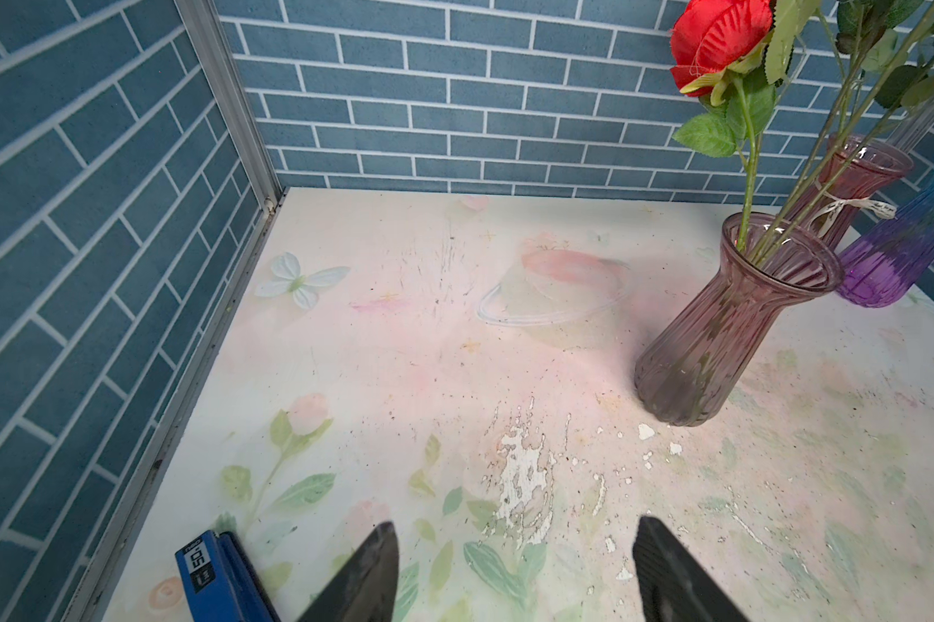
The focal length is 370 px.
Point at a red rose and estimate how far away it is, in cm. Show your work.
Location: (725, 23)
Endpoints: (673, 29), (761, 44)
Size in pixels = √((761 − 673)² + (44 − 29)²) = 89 px
True size ≈ 6.6 cm
Distance = focal length × true size ÷ size in pixels = 370 × 6.6 ÷ 89 = 27.4 cm
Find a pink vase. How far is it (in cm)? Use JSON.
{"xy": [691, 365], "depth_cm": 39.0}
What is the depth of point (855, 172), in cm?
47.1
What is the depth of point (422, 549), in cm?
33.7
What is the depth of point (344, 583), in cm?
7.2
